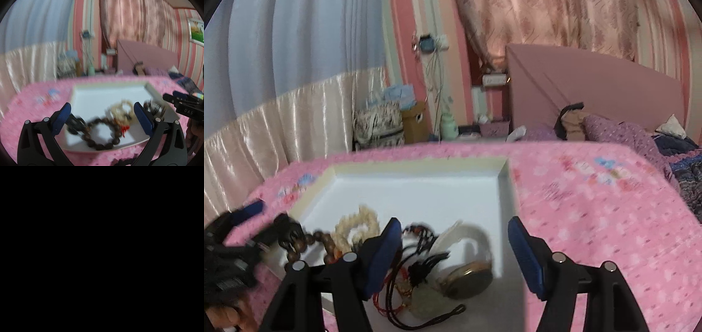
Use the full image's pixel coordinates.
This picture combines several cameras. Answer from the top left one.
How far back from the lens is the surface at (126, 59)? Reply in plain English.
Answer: Maybe 45.5 inches.
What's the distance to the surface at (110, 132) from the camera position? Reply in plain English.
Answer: 6.4 inches.
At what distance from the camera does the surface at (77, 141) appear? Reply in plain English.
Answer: Maybe 5.4 inches.
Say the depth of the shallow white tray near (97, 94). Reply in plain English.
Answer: About 11.6 inches from the camera.
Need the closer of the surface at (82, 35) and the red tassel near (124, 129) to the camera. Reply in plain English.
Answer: The red tassel near (124, 129) is the nearer one.
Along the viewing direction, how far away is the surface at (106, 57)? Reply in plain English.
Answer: The surface at (106, 57) sits about 48.2 inches away.
